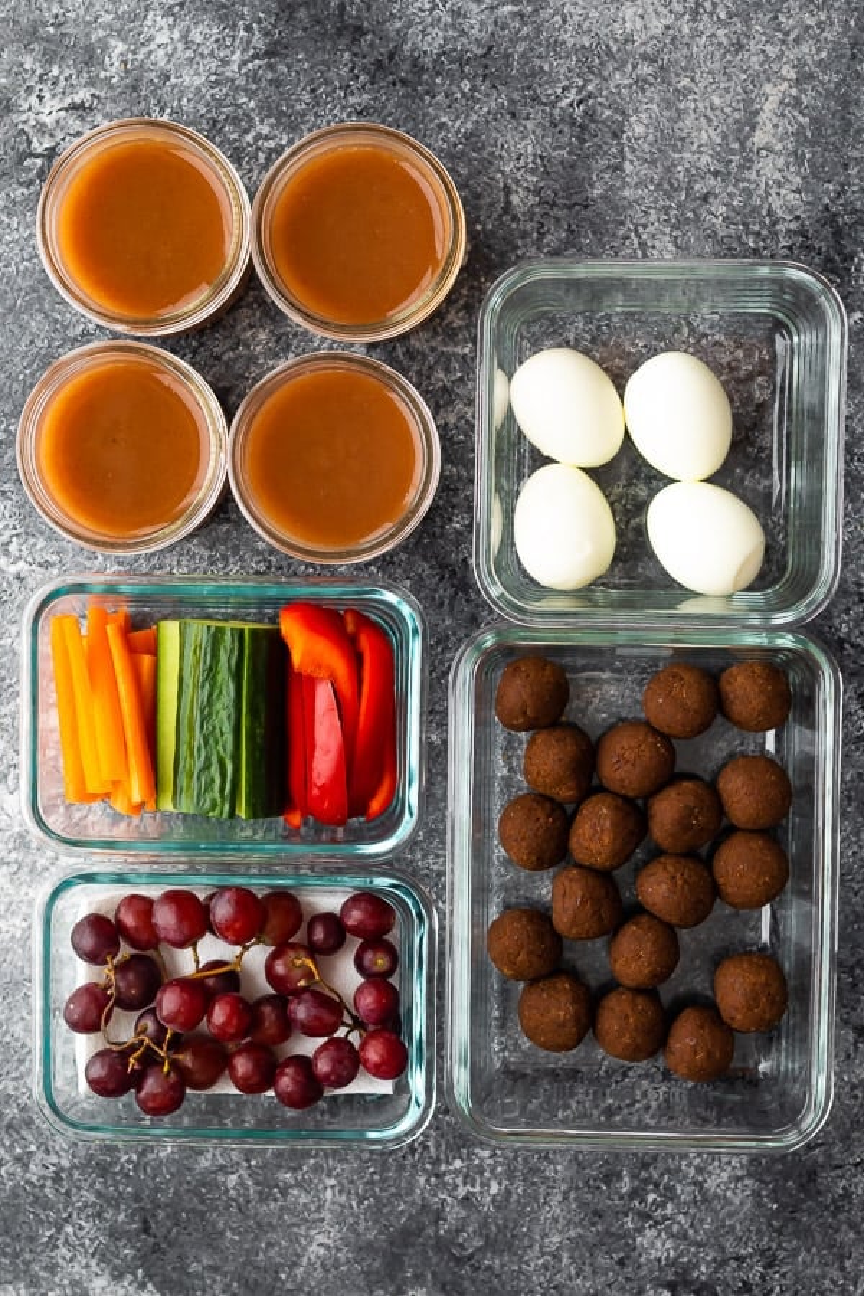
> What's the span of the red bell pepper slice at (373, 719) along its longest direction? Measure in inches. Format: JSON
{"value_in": 3.3}
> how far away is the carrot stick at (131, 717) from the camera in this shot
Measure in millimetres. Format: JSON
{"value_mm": 683}
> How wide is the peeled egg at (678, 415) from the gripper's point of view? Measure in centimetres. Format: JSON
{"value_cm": 4.3}
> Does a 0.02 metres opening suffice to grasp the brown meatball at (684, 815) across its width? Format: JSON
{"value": false}
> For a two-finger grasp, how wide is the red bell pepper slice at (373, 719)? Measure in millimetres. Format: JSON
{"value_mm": 16}
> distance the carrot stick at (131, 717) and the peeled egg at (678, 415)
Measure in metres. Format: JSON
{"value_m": 0.259}
